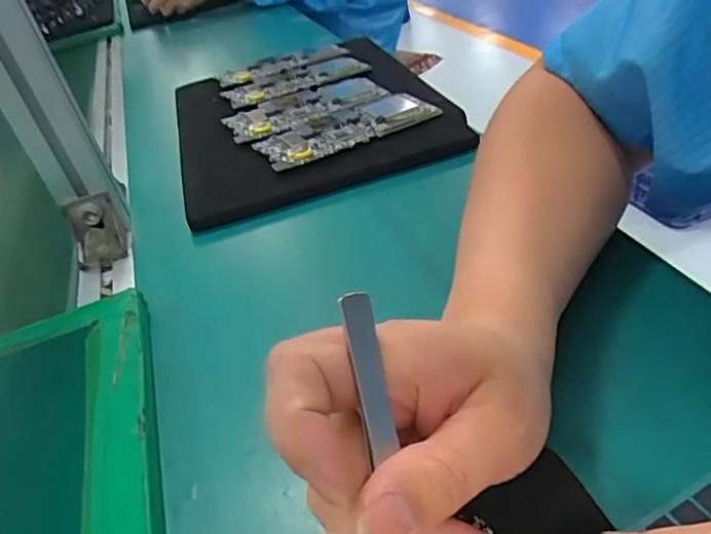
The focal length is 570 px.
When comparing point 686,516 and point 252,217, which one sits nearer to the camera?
point 686,516

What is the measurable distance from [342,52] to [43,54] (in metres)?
0.349

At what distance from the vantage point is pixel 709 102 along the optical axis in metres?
0.265

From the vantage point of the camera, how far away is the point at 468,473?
0.528ft

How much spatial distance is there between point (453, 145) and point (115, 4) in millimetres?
913

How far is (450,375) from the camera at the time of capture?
6.97 inches

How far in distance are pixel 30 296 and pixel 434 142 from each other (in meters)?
1.644

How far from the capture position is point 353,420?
174 mm

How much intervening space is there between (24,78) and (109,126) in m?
0.288

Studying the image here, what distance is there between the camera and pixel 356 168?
0.449m

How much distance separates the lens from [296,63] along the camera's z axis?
0.639 m

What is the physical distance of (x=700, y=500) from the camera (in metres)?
0.221

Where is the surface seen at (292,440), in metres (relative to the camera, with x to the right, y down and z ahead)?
(-0.016, 0.045, 0.149)

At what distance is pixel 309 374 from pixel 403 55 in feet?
3.686

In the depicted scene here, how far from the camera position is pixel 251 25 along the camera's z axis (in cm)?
90.1

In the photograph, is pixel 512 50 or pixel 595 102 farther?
pixel 512 50

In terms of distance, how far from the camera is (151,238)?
445mm

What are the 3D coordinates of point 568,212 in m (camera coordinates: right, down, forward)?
(0.105, -0.027, 0.283)

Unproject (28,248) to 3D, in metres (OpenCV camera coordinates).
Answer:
(-0.901, -0.052, 1.577)

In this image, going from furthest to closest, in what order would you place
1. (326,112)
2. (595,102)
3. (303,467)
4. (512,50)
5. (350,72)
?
(512,50)
(350,72)
(326,112)
(595,102)
(303,467)

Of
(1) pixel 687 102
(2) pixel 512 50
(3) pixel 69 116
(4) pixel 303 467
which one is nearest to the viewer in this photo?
(4) pixel 303 467

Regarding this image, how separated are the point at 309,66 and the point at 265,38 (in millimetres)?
315
